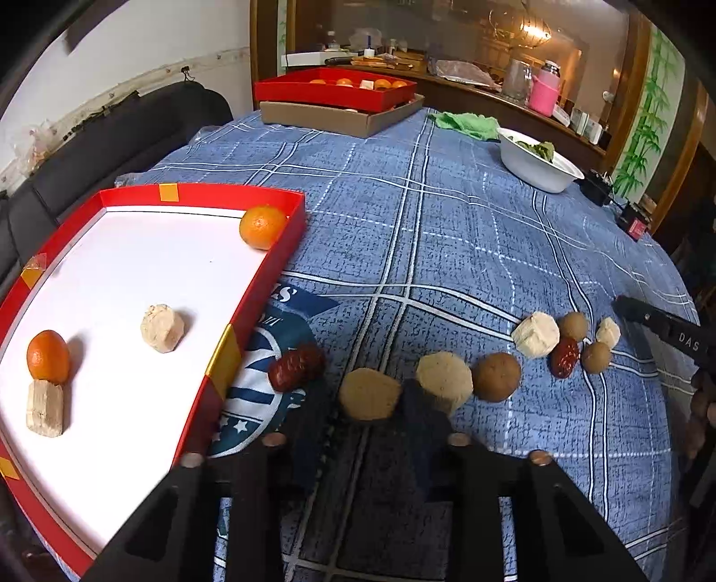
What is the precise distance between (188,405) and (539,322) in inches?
7.79

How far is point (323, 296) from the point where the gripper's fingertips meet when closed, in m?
0.058

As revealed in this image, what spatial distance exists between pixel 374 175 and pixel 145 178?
30.2 cm

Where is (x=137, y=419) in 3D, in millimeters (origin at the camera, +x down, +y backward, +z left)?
(50, -97, 110)

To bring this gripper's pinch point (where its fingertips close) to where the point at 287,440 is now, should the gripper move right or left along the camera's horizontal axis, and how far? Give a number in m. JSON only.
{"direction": "left", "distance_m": 0.022}

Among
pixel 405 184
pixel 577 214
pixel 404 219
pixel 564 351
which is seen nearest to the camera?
pixel 564 351

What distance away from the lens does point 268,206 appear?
0.160m

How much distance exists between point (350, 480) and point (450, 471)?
0.054m

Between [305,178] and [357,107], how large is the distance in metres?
0.202

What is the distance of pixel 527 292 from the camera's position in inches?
6.91

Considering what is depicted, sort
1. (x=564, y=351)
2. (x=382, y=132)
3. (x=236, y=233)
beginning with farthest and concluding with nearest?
(x=382, y=132) > (x=236, y=233) > (x=564, y=351)

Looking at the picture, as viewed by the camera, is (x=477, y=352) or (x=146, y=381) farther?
(x=477, y=352)

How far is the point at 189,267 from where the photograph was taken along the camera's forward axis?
15.8 centimetres

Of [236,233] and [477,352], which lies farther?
[236,233]

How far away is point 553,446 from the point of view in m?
0.112

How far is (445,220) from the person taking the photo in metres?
0.220

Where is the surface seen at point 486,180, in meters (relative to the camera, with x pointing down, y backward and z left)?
(-0.170, -0.285, -0.157)

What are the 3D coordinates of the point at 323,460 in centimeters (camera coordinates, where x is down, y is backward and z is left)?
(6.3, -10.9, 1.6)

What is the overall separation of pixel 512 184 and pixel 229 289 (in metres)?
0.349

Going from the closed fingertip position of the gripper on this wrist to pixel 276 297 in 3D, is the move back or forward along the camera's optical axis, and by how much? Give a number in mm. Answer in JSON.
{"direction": "forward", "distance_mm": 28}

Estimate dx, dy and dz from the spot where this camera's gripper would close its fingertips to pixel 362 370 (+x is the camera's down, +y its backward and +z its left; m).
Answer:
(-0.011, 0.010, -0.001)

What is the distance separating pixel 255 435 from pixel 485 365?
115mm

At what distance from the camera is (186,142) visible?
797mm

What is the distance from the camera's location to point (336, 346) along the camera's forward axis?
5.45 inches

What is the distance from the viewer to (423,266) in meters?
0.182

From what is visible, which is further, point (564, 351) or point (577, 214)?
point (577, 214)

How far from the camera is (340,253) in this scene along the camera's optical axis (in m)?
0.184
